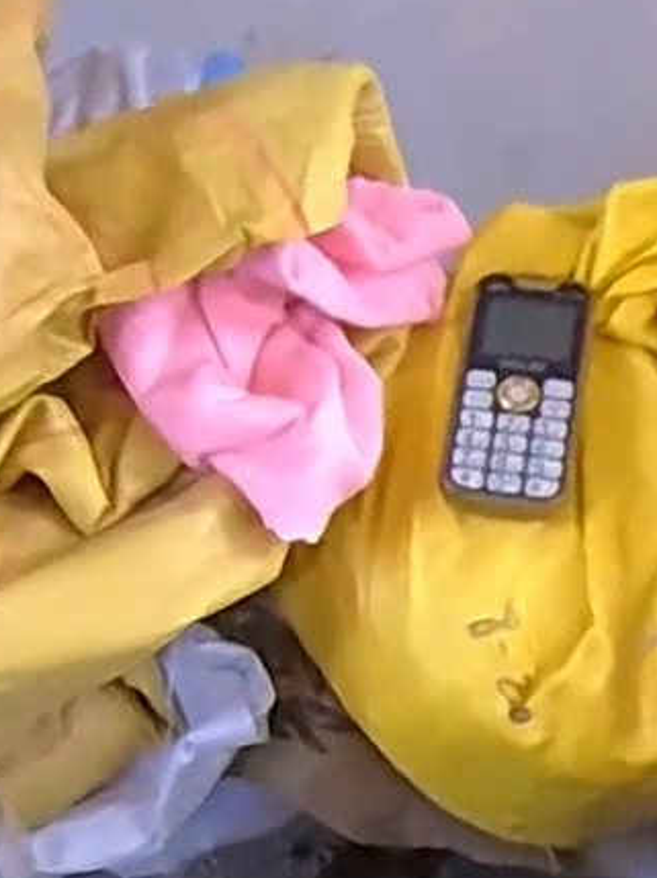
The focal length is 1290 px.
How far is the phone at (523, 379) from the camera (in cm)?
59.5
